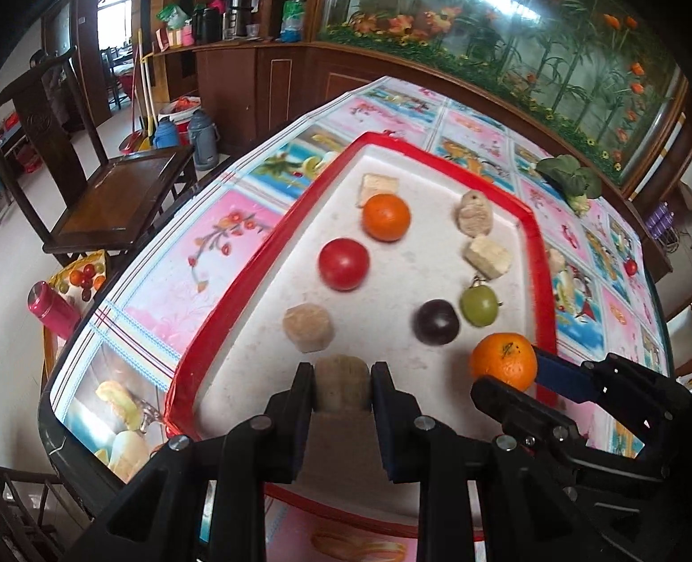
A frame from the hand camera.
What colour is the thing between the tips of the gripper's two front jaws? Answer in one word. Tan
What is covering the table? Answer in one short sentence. The table is covered with a colourful printed tablecloth.
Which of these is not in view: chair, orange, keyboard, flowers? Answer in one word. Keyboard
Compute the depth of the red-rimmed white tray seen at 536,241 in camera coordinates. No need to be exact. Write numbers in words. two hundred fifteen millimetres
